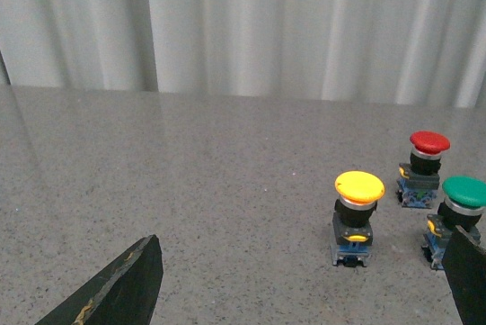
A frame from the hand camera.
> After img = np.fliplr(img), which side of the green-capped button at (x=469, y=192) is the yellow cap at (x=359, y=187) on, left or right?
Right.
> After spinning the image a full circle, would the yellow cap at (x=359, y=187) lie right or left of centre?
Right.
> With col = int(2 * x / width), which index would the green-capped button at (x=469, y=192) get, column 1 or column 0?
Column 1.
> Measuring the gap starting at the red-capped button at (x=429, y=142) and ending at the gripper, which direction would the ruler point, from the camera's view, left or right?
Left.
